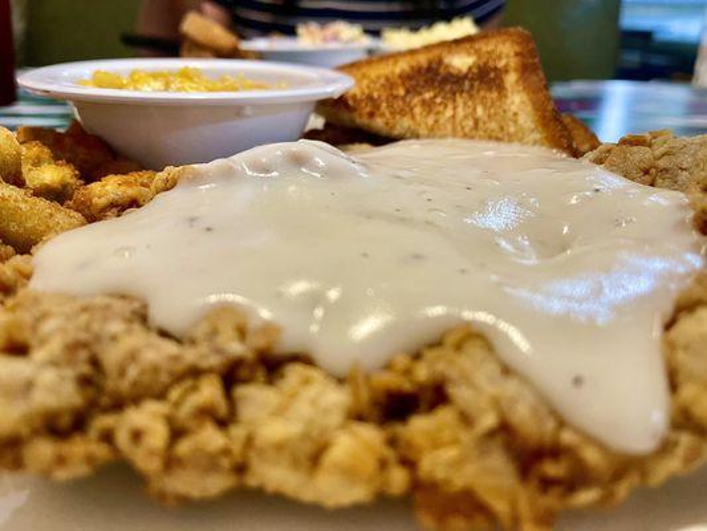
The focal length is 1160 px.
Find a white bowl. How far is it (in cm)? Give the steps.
Pixel: (190, 112)
Edges: (20, 85), (349, 88)
Span in the image = √((349 − 20)² + (88 − 85)²) = 329 px
True span ≈ 11.2 cm
Depth = focal length × true span / span in the image = 1160 × 11.2 / 329 = 39.5 cm
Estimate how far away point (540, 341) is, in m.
0.270
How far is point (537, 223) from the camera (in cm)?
31.8
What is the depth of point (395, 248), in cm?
29.0
